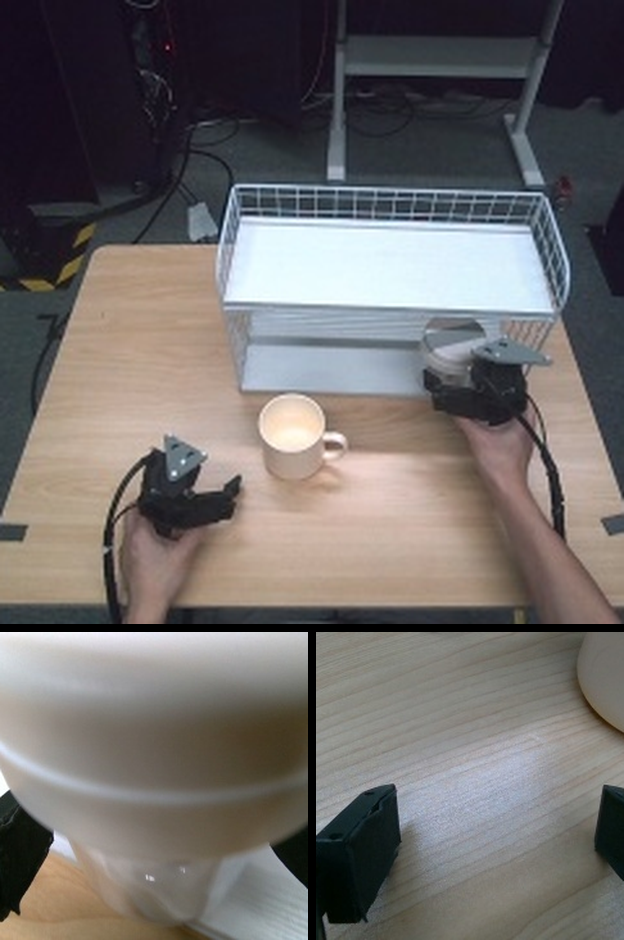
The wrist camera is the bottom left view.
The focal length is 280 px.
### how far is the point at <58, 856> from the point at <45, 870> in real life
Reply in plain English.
It comes to 1.0 centimetres.

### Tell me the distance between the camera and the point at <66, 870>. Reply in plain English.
I'd estimate 15.4 centimetres.

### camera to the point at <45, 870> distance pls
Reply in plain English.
That's 15.5 centimetres.

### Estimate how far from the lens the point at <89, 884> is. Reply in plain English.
Estimated at 14.9 centimetres.

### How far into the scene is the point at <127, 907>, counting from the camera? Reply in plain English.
Approximately 12.6 centimetres.

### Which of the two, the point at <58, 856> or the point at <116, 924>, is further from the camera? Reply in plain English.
That's the point at <58, 856>.

